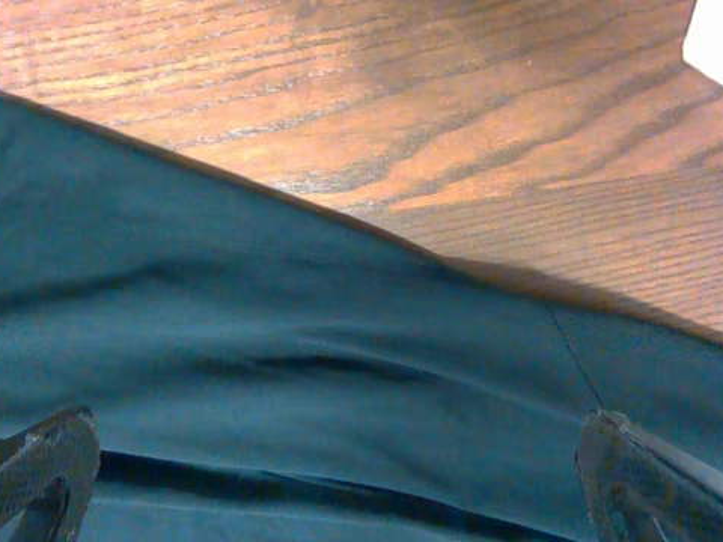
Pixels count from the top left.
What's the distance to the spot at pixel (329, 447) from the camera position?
It's roughly 271 mm from the lens.
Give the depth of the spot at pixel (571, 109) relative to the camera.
Its depth is about 238 mm.
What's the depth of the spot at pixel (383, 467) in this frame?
Close to 272 mm.
